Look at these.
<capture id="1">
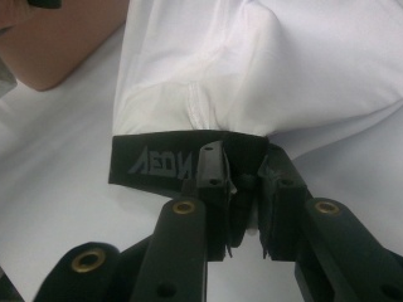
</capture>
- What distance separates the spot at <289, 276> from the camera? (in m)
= 0.16
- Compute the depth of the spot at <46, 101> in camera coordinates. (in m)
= 0.31
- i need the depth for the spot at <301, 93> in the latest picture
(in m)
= 0.14
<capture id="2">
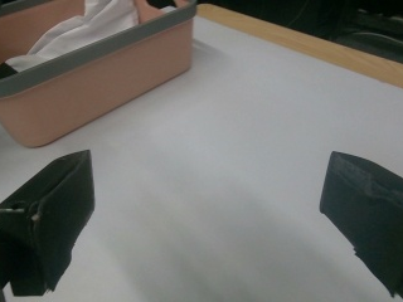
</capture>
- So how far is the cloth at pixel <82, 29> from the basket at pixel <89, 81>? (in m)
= 0.17
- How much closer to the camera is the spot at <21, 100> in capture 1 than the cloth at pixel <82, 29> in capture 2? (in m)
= 0.06
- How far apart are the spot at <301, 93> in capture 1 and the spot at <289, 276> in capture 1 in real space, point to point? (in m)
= 0.11
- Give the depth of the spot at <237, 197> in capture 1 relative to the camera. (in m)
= 0.09
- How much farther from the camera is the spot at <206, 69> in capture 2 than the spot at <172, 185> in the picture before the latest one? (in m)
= 0.25
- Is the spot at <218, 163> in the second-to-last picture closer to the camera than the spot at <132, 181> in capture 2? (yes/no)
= yes
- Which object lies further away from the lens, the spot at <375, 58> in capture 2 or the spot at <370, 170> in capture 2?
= spot at <375, 58> in capture 2
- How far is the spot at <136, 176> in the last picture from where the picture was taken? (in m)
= 0.26
